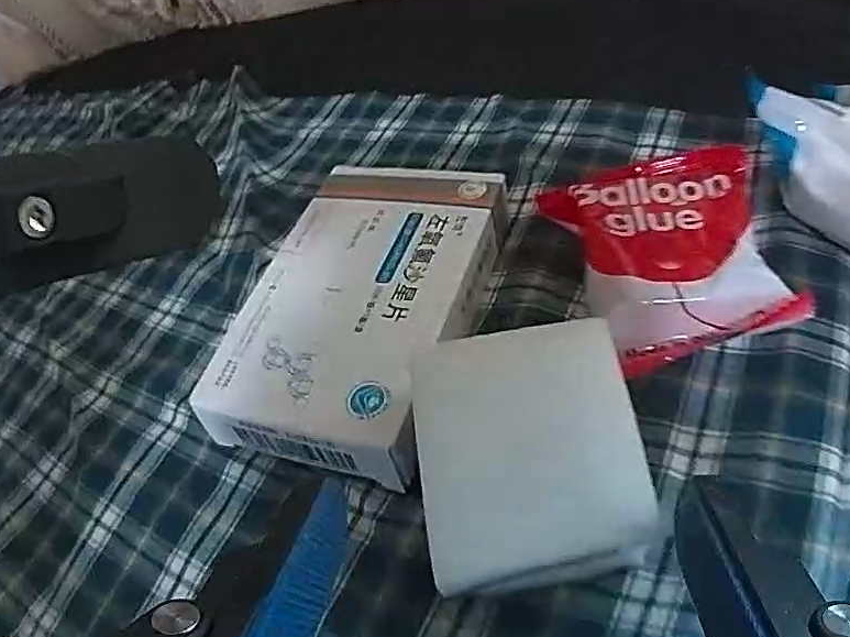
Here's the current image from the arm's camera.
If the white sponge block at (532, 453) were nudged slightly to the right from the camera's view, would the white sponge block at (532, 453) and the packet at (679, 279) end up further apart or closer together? closer together
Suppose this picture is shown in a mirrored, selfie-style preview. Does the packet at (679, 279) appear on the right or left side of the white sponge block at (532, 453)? left
